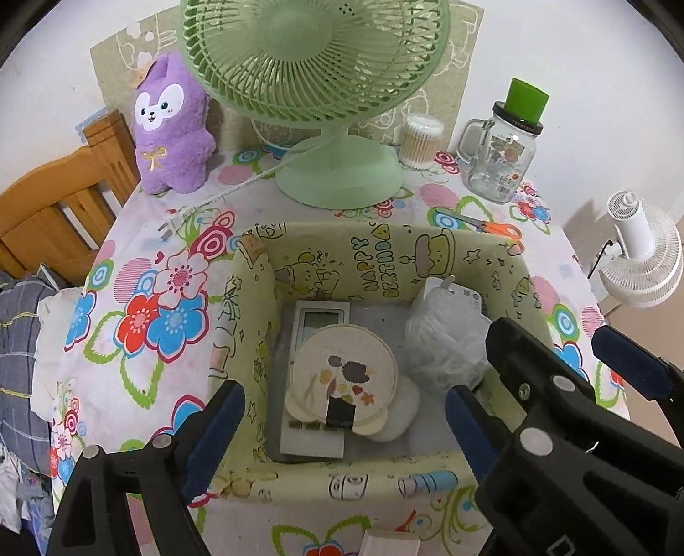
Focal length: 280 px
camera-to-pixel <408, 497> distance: 9 centimeters
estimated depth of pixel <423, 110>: 39 centimeters
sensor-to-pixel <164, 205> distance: 34 centimeters
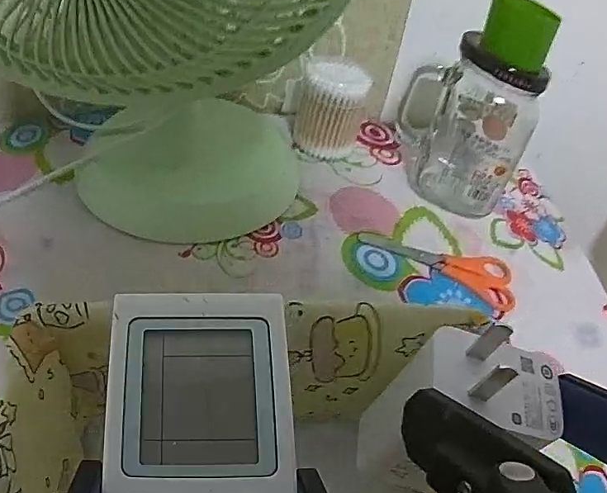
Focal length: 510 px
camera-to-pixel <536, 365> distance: 14 centimeters
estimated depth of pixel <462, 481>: 9 centimeters
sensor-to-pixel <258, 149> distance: 40 centimeters
